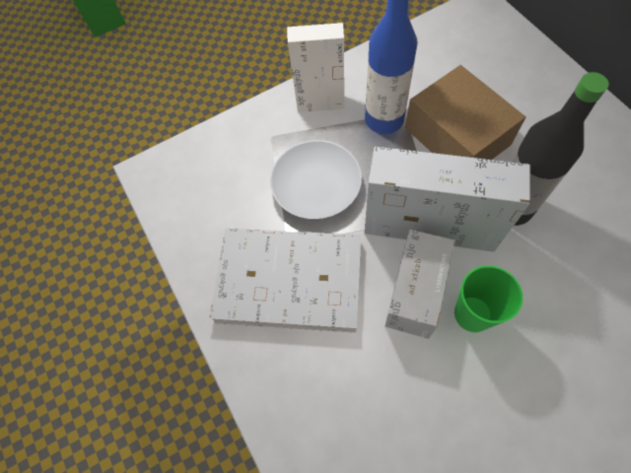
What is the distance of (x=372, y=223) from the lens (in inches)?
30.35

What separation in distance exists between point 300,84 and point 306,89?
1.7 centimetres

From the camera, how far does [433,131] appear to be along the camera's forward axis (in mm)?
827

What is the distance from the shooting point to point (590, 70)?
0.92 metres

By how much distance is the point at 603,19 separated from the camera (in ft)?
2.77

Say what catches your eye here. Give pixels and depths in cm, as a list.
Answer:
- bottle [557, 142]: 61.6 cm

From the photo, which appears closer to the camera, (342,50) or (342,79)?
(342,50)

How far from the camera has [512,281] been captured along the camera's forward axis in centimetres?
66.0

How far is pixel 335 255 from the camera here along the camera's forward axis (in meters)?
0.77

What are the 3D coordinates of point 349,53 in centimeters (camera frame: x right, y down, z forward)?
(7.1, -38.1, 98.8)

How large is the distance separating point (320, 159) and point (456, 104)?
254mm

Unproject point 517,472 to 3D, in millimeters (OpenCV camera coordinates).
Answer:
(277, 324, 651)

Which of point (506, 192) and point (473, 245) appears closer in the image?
point (506, 192)

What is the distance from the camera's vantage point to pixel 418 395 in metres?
0.70

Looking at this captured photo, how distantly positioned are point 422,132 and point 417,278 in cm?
30.2

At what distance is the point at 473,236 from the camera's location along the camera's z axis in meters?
0.75

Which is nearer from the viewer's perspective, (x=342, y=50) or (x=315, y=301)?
(x=315, y=301)

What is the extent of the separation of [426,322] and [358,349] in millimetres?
124
